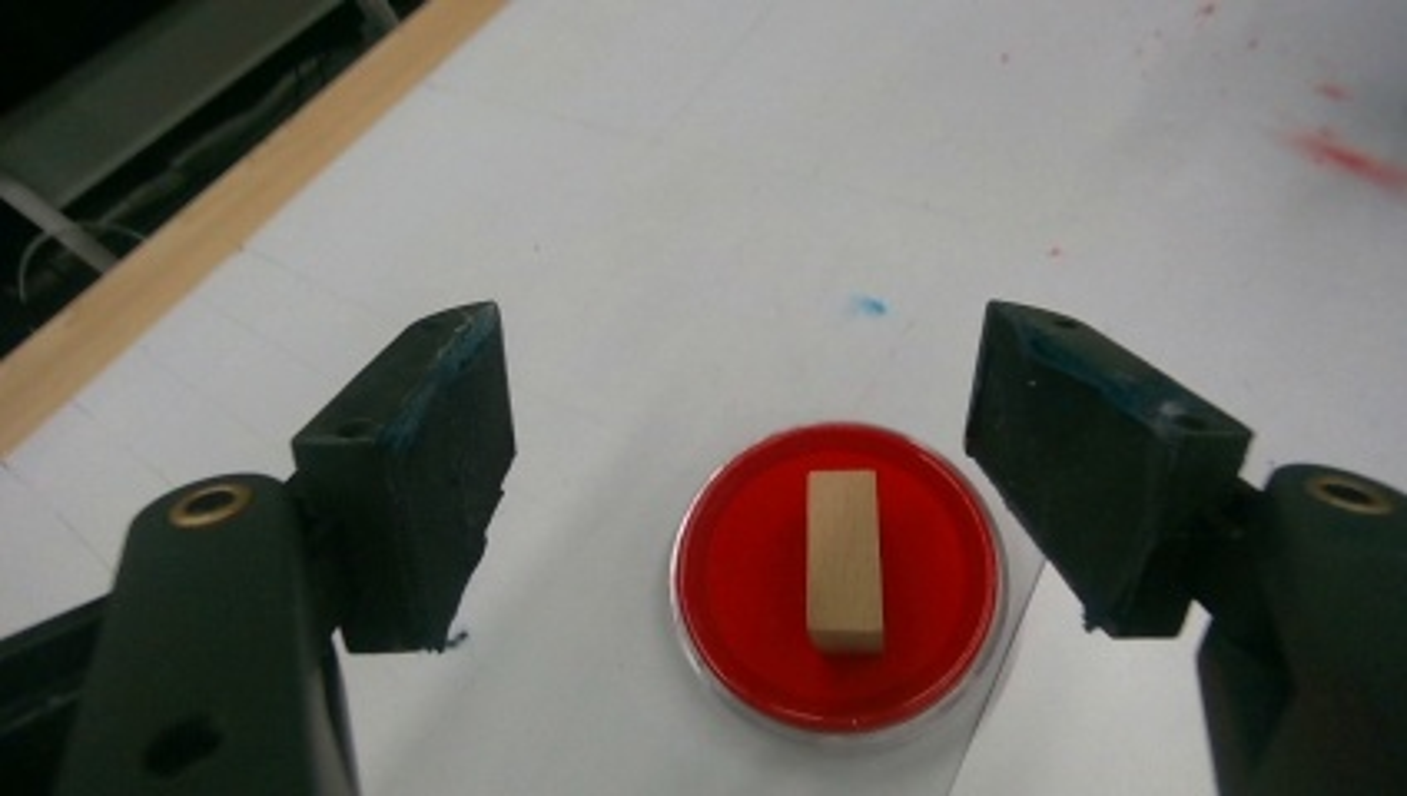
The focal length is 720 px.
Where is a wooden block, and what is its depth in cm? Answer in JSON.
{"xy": [841, 495], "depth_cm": 15.6}
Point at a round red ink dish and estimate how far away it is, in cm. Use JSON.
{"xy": [827, 698], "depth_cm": 15.7}
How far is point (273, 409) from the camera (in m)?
0.261
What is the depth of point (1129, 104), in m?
0.250
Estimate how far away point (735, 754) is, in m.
0.167
